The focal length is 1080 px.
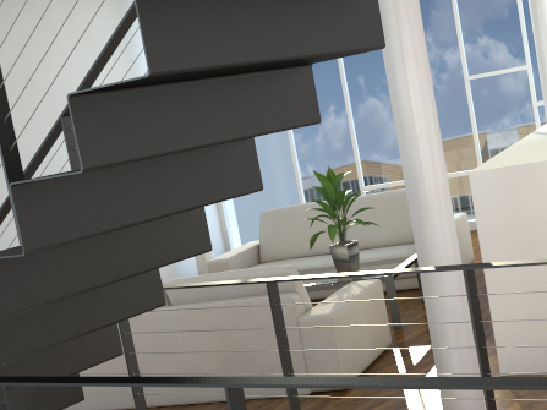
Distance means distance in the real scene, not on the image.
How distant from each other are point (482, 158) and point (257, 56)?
6528 mm

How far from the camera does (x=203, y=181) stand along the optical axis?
3.02m

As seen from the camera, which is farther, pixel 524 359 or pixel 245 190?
pixel 524 359

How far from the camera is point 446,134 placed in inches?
347

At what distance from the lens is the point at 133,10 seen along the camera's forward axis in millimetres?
3357

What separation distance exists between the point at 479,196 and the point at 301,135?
500 cm

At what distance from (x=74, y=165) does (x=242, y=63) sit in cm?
137

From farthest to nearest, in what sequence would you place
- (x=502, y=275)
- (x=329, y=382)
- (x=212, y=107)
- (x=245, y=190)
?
(x=502, y=275)
(x=245, y=190)
(x=212, y=107)
(x=329, y=382)

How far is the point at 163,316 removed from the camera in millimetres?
4840

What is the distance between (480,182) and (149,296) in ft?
4.99

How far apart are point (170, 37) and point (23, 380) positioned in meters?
0.89

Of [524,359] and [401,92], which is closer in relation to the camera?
[401,92]

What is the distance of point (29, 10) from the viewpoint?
728 centimetres

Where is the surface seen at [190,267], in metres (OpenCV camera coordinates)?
(-0.68, 0.51, 8.90)

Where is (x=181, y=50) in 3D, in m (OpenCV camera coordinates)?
(-0.19, -0.32, 2.26)

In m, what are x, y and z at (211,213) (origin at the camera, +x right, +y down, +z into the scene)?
(-0.54, 0.08, 9.43)

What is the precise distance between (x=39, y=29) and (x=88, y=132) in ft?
17.1

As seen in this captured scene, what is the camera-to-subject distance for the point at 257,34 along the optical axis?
2.46m

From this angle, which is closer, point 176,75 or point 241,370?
point 176,75

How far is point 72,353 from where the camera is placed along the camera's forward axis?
3.54 meters

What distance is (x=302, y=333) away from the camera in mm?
4611

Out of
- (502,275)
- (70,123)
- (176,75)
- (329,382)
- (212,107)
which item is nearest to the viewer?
(329,382)

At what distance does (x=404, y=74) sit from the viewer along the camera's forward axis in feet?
12.0
